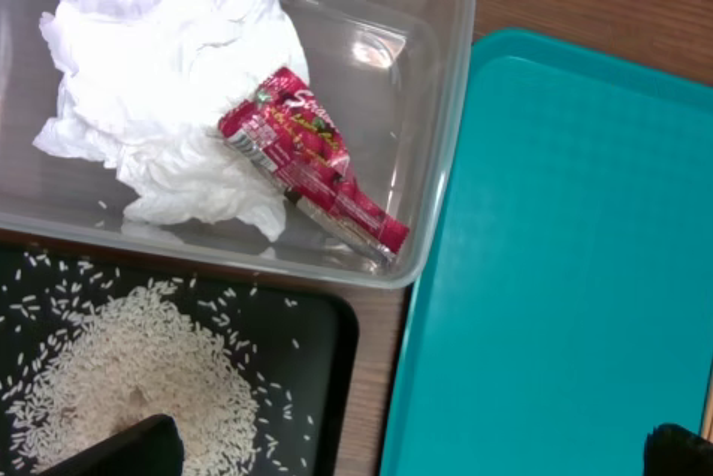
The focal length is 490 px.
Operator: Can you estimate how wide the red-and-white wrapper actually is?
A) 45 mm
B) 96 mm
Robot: A
